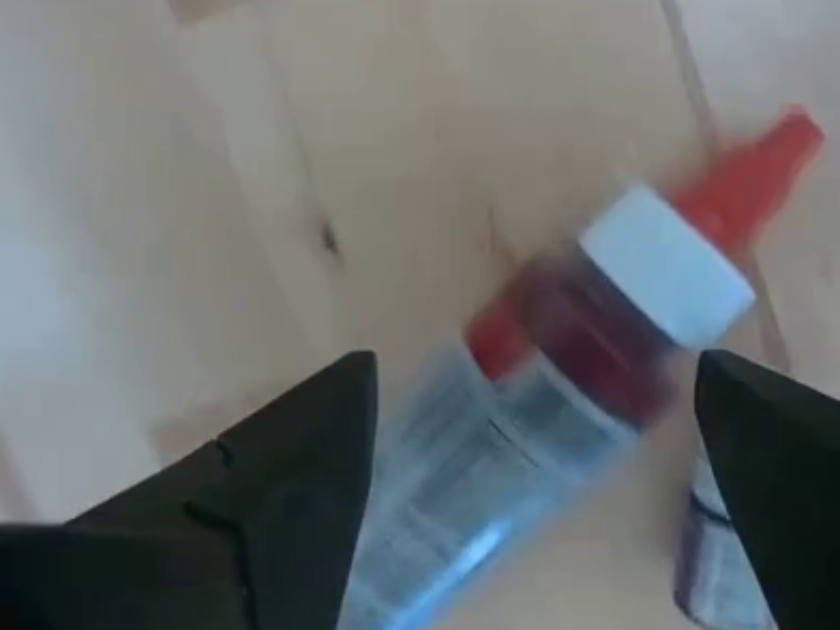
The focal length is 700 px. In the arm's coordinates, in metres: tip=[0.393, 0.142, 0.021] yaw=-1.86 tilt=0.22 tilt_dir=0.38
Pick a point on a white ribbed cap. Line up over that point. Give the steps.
White ribbed cap: at (652, 253)
Spot straight below the gripper: (539, 375)
Offset right in the picture: about 0.016 m
Offset up in the picture: about 0.019 m
Picture right, in the arm's axes = (cos(yaw), sin(yaw)) = (cos(-1.86), sin(-1.86)) = (-0.285, -0.958)
Picture up, in the arm's axes = (-sin(yaw), cos(yaw)) = (0.958, -0.285)
Move = offset right * picture right + offset up * picture up = 0.016 * (-0.285, -0.958) + 0.019 * (0.958, -0.285) = (0.014, -0.021) m
Target = tip + move = (0.393, 0.142) + (0.014, -0.021) = (0.407, 0.121) m
Length of the move = sqrt(0.014^2 + (-0.021)^2) = 0.025 m
Lined up already (within 0.02 m)? 0.025 >= 0.02, so no
